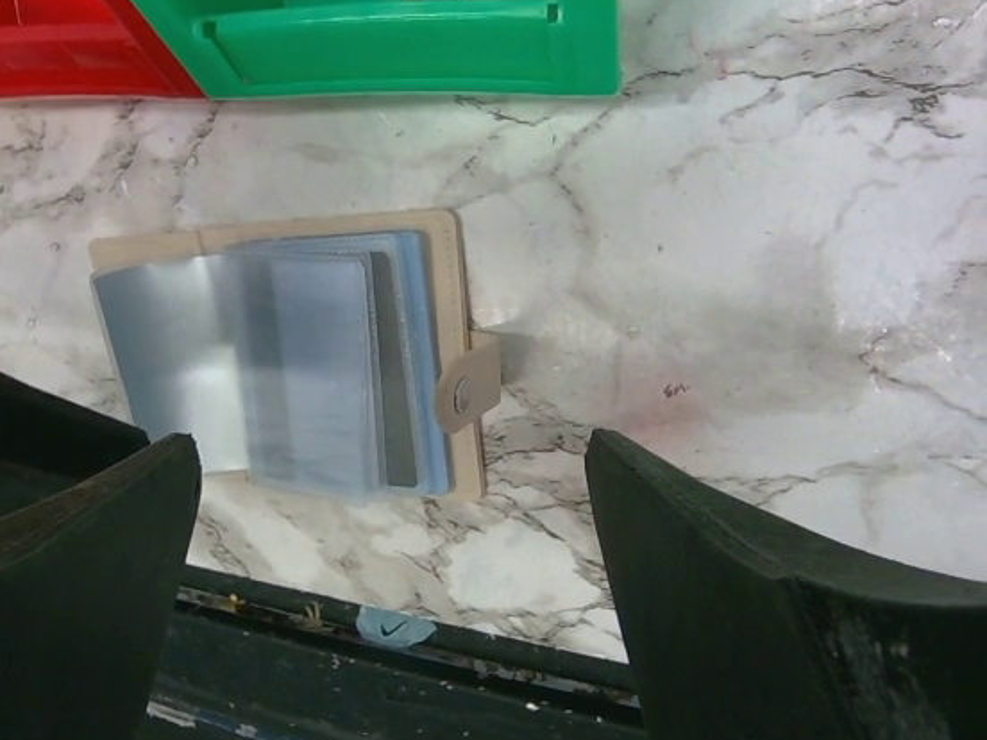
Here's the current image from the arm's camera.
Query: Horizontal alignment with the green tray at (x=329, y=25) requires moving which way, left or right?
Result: Left.
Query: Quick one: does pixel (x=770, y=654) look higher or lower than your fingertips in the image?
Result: Lower.
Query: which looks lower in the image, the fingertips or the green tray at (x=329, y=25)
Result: The fingertips.
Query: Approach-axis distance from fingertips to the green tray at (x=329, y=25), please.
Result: 0.093 metres.
